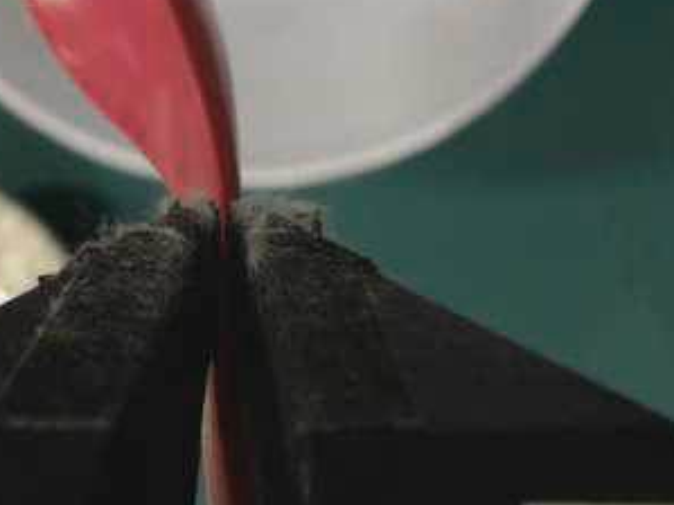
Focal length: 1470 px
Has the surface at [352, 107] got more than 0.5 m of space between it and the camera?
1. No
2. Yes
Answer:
1
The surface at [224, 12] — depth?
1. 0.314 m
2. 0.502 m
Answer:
1
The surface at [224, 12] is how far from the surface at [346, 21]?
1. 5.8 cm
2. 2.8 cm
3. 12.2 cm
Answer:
2
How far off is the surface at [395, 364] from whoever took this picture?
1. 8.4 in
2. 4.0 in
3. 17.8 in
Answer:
2
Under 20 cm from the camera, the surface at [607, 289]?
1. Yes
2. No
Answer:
2
